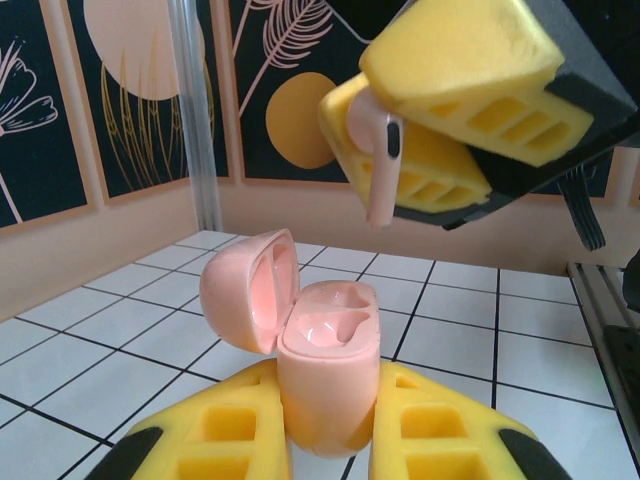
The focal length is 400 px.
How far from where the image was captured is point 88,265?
2.214 feet

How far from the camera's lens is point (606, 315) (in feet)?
1.620

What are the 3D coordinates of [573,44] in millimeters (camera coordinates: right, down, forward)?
(59, -45, 90)

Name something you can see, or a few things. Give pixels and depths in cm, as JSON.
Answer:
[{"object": "pale pink charging case", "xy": [329, 384], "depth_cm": 7.0}, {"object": "salmon-pink earbud", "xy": [379, 165], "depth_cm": 8.8}]

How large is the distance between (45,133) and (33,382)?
377 mm

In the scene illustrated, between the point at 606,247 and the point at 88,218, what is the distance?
85.2 cm

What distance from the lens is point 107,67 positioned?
0.667m

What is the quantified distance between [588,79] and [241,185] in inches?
32.61

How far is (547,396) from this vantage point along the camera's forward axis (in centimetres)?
36.5

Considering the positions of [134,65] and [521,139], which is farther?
[134,65]

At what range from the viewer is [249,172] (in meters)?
0.857

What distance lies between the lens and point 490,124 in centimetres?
9.4

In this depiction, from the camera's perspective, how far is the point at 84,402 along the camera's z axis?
1.236ft

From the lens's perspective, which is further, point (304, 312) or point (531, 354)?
point (531, 354)

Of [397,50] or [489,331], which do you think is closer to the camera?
[397,50]

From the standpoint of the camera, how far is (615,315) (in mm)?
493

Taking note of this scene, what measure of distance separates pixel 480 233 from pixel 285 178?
15.56 inches

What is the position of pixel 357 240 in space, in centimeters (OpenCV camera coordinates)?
(7.9, -0.3, 79.6)
